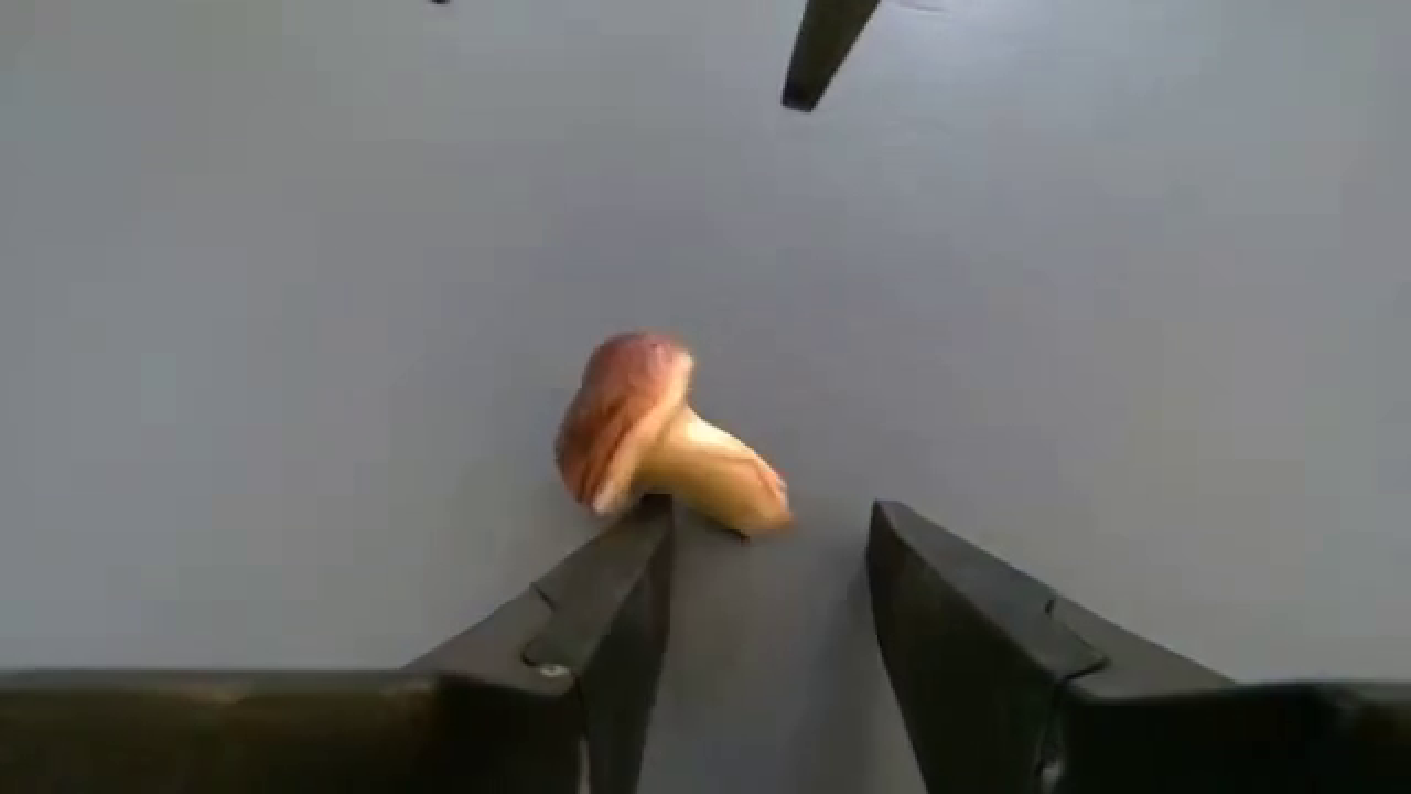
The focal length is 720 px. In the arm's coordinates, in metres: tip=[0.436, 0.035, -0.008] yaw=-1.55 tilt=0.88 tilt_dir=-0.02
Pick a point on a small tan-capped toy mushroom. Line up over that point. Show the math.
Small tan-capped toy mushroom: pixel (633, 444)
Going straight down, the gripper lands at: (778, 528)
Gap right in the picture ≈ -0.022 m
Gap up in the picture ≈ 0.005 m
Picture right, in the arm's axes = (cos(yaw), sin(yaw)) = (cos(-1.55), sin(-1.55)) = (0.021, -1.000)
Picture up, in the arm's axes = (-sin(yaw), cos(yaw)) = (1.000, 0.021)
Move = gap right × picture right + gap up × picture up = -0.022 × (0.021, -1.000) + 0.005 × (1.000, 0.021) = (0.005, 0.022) m
Goal = tip + move = (0.436, 0.035) + (0.005, 0.022) = (0.441, 0.057) m
Length of the move = √(0.005² + 0.022²) = 0.023 m
Lined up to begin with (within 0.02 m)? 0.023 ≥ 0.02, so no
